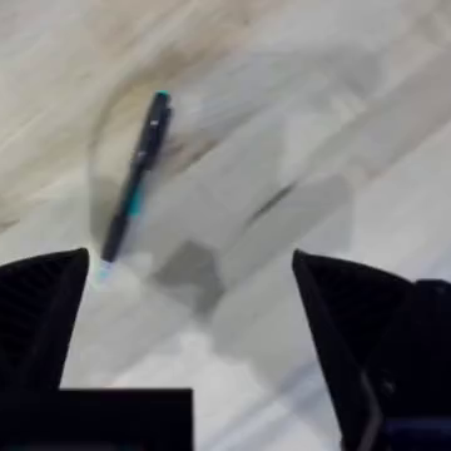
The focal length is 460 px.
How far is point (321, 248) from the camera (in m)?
0.342
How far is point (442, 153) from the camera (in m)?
0.337
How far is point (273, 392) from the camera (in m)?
0.350
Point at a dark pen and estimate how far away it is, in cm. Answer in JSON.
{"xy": [159, 113], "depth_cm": 32.3}
